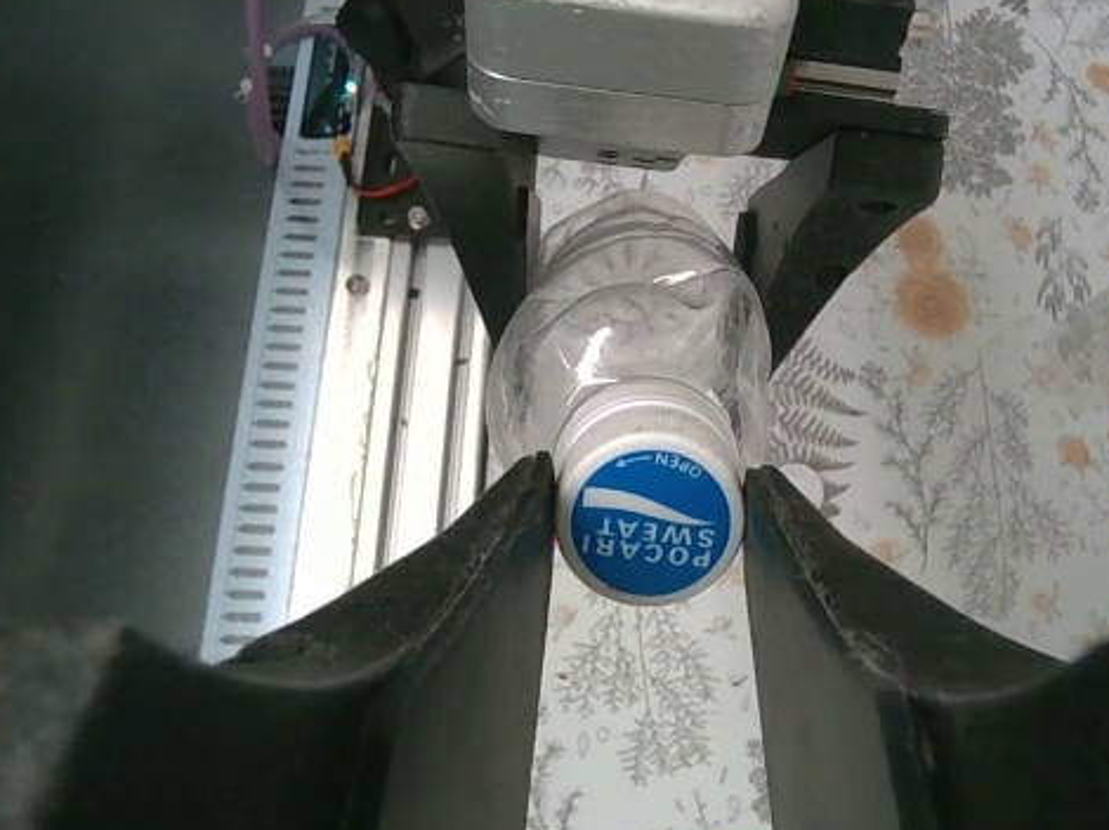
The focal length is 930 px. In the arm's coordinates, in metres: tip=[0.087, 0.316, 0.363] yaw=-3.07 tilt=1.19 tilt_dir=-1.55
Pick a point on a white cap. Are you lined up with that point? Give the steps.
White cap: at (645, 451)
Spot straight below the gripper: (647, 483)
Error right in the image ≈ -0.001 m
Error up in the image ≈ 0.002 m
Image right, in the arm's axes = (cos(yaw), sin(yaw)) = (cos(-3.07), sin(-3.07)) = (-0.997, -0.072)
Image up, in the arm's axes = (-sin(yaw), cos(yaw)) = (0.072, -0.997)
Move = error right × image right + error up × image up = -0.001 × (-0.997, -0.072) + 0.002 × (0.072, -0.997) = (0.001, -0.002) m
New position = tip + move = (0.087, 0.316) + (0.001, -0.002) = (0.088, 0.314) m
Distance to move = √(0.001² + (-0.002)²) = 0.002 m
Lined up (within 0.02 m)? 0.002 < 0.02, so yes
